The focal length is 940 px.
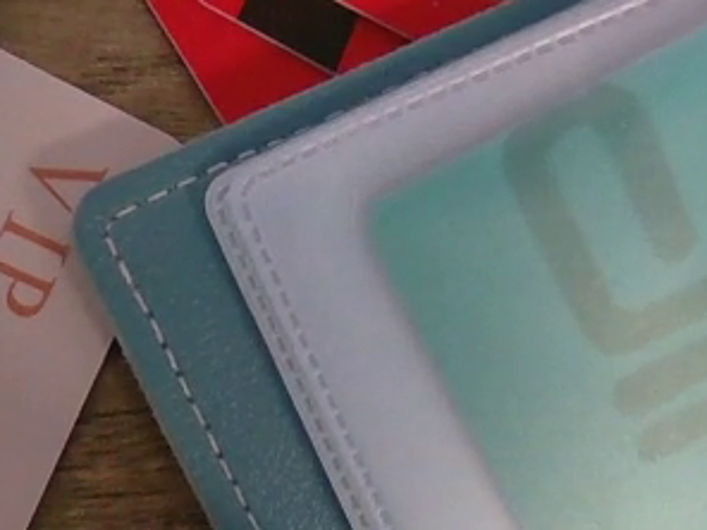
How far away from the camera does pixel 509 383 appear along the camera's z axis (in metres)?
0.088

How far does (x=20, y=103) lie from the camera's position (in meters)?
0.088

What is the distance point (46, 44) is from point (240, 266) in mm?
28

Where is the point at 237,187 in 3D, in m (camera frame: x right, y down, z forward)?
(-0.010, -0.007, 0.084)

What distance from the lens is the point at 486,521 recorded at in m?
0.088

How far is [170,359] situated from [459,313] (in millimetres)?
27

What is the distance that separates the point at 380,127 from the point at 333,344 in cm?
2.0

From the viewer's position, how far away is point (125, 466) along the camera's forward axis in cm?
8.9

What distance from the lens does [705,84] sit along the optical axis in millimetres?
88

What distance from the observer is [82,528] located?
0.287 ft

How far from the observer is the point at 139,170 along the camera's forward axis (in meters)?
0.085

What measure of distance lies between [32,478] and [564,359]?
51 millimetres

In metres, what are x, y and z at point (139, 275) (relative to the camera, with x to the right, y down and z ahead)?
(-0.019, 0.001, 0.085)

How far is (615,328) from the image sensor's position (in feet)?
0.292

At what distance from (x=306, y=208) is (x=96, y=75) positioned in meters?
0.025

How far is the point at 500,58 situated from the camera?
89 millimetres

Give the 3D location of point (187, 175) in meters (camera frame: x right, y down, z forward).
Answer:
(-0.015, -0.008, 0.086)

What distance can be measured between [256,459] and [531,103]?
42 millimetres
